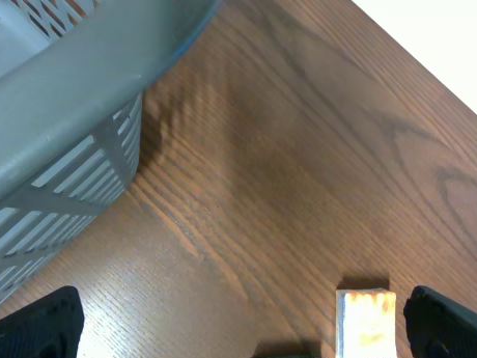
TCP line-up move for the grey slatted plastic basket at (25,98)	2 in left / 2 in up.
